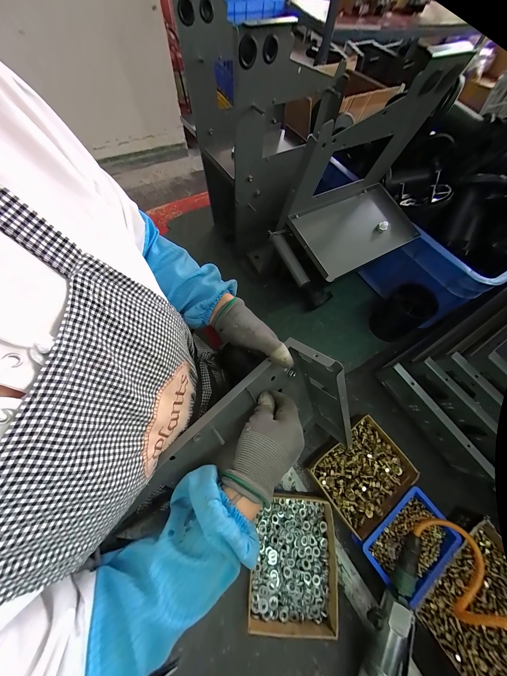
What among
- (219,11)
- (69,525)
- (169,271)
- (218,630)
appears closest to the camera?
(69,525)

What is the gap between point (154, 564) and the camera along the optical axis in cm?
19.3

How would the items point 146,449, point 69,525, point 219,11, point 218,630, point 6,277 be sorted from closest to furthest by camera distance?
point 6,277 → point 69,525 → point 146,449 → point 218,630 → point 219,11

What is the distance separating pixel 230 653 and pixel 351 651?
0.196 meters

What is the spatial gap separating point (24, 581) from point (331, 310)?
622 mm

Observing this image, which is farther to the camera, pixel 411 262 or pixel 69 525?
pixel 411 262

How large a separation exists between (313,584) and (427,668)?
0.727ft

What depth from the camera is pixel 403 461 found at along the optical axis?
1.446 feet

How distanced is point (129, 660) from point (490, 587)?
1.897 ft

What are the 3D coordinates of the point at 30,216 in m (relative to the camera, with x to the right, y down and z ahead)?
(-0.138, -0.075, 0.134)

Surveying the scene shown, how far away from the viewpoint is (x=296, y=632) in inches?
12.85

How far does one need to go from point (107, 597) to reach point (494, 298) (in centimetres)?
81.8

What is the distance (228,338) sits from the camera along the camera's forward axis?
0.335m

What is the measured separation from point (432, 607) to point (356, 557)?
13.1 centimetres

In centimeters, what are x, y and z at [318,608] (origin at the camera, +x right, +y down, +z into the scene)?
(10.5, 43.8, 35.0)

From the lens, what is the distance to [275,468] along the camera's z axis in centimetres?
23.9

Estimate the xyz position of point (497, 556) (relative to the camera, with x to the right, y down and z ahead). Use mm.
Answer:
(437, 392, 388)

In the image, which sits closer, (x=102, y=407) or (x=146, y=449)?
(x=102, y=407)

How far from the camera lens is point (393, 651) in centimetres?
30.1

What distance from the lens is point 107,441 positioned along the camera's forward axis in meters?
0.168

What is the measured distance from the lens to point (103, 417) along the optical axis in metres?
0.164

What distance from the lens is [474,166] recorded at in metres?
0.446

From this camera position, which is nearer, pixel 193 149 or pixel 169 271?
pixel 169 271
